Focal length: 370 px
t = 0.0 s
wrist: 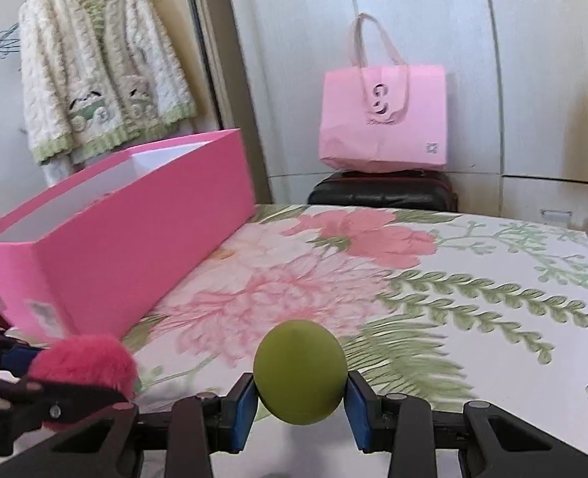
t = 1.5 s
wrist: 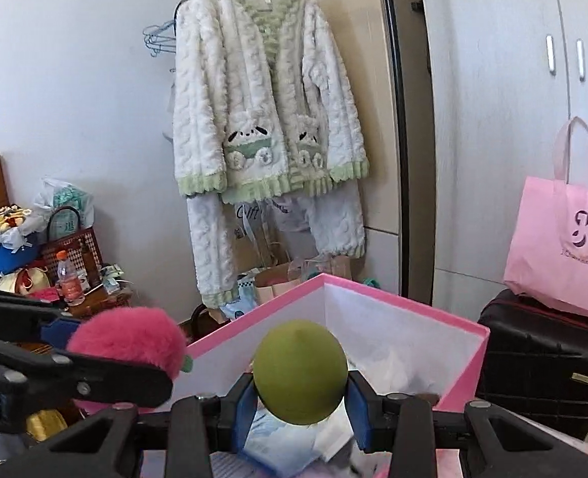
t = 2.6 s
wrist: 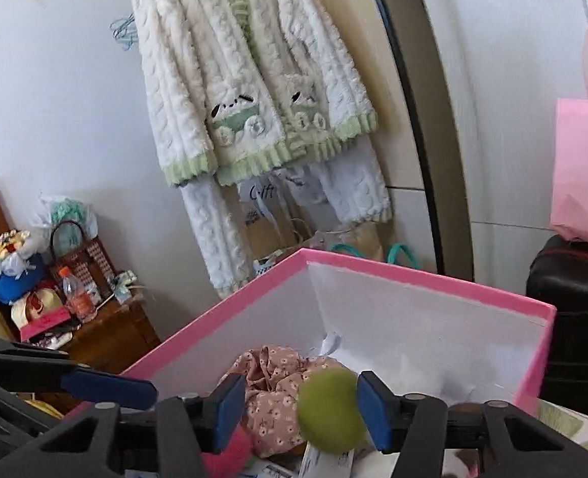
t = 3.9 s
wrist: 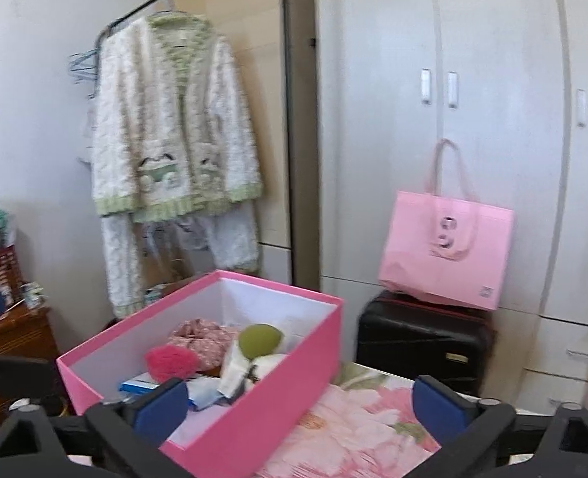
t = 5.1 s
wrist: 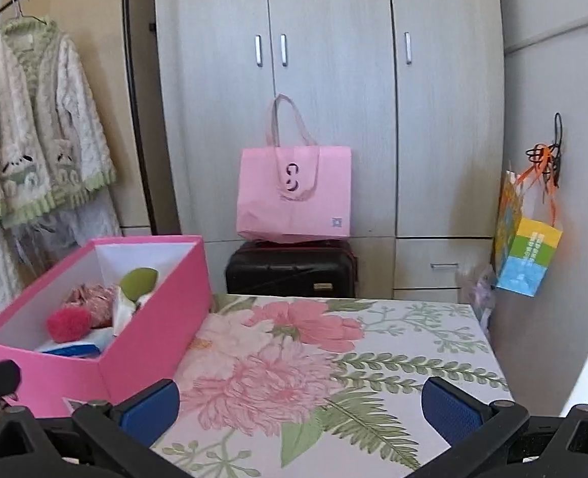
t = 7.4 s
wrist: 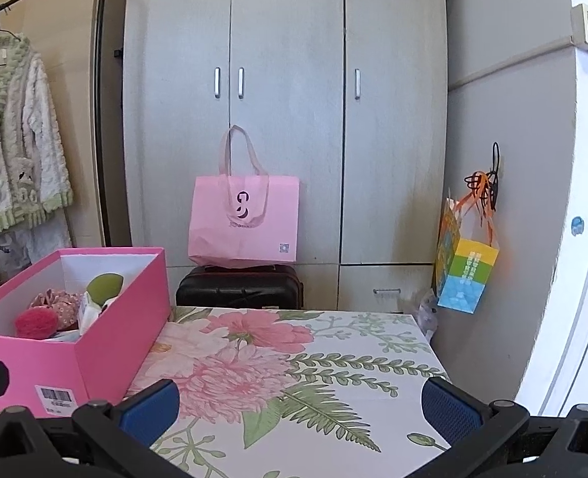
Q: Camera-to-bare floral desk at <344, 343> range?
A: About 50.5 centimeters.
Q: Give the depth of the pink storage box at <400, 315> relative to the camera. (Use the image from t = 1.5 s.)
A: Its depth is about 36.5 centimeters.
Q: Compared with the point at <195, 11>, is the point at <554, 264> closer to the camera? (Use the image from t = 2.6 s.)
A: yes
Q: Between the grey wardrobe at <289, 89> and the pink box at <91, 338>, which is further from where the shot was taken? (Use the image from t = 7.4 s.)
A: The more distant is the grey wardrobe.
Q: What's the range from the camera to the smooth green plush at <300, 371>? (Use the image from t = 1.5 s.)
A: Approximately 12.1 centimeters.
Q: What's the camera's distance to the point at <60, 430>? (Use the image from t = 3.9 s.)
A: Close to 6.9 centimeters.
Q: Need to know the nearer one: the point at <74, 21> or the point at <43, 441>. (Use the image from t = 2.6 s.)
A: The point at <43, 441>.
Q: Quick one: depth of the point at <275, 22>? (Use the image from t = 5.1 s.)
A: It's roughly 97.2 centimeters from the lens.
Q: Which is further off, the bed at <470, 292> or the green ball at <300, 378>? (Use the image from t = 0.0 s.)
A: the bed
